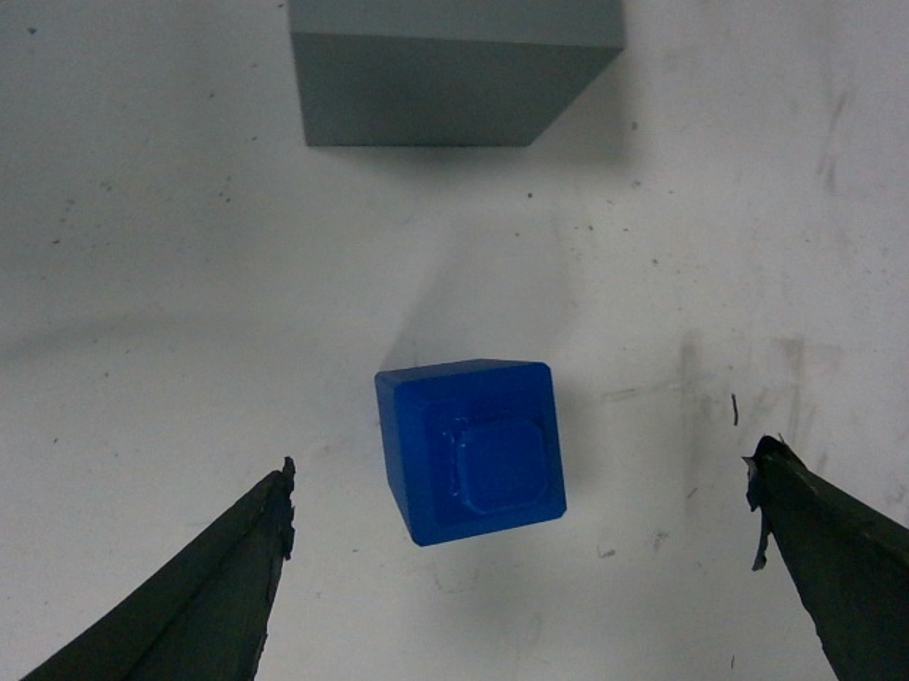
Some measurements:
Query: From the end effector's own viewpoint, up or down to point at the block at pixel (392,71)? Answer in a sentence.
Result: The gripper should go up.
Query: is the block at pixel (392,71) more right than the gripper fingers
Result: no
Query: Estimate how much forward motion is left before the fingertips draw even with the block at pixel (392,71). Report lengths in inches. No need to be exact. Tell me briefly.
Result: 4 in more.
